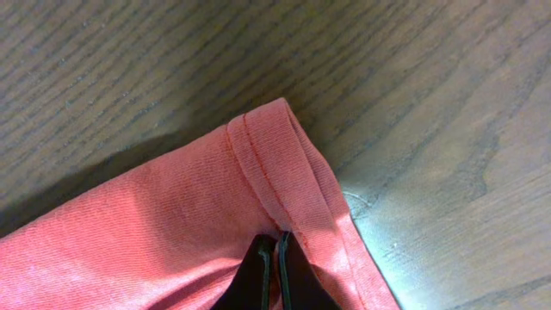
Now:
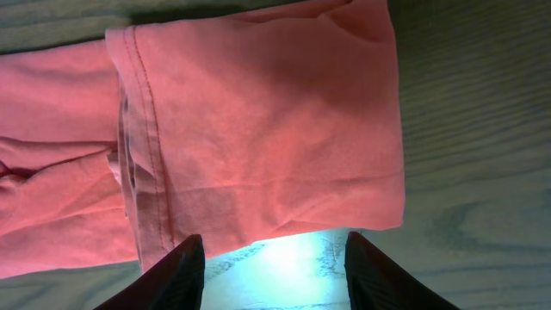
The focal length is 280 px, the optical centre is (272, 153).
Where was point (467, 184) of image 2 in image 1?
out of view
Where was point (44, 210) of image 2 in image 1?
out of view
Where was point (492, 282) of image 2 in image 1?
out of view
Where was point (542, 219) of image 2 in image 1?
out of view
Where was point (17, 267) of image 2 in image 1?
out of view
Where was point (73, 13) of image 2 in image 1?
out of view
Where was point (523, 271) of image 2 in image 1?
out of view
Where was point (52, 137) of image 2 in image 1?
out of view
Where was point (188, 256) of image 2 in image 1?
on the gripper
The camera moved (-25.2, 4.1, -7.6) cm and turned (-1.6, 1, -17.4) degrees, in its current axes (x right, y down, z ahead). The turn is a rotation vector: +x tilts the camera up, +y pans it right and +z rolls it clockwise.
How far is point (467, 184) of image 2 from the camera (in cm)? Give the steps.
Same point in image 1: out of view, so can't triangulate
Depth by eye ≈ 20.0 cm
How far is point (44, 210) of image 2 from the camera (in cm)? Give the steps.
Same point in image 1: out of view, so can't triangulate
Depth by eye ≈ 20.3 cm
